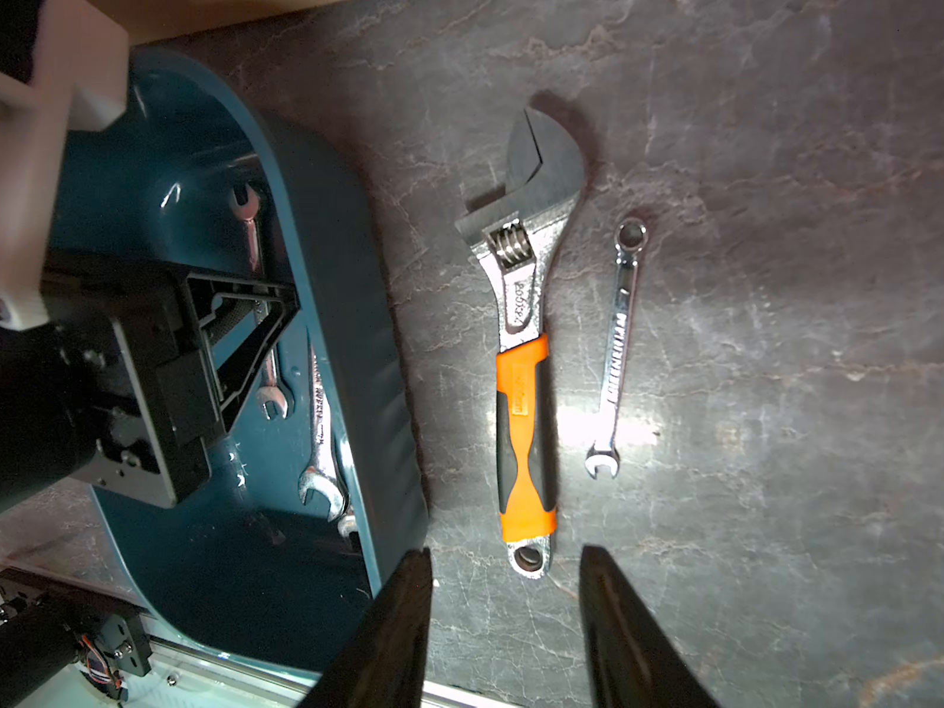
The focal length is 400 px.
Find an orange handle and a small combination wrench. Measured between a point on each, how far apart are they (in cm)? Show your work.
Orange handle: at (523, 393), depth ~ 17.6 cm
Small combination wrench: at (618, 350), depth ~ 17.1 cm
Gap across the image ~ 4.4 cm
Depth gap = 17.6 - 17.1 = 0.5 cm
Distance = sqrt(gap across the image**2 + depth gap**2) = sqrt(4.4**2 + 0.5**2) = 4.4 cm
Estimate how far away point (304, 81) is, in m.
0.184
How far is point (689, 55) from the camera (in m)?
0.140
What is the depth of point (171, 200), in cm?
21.8
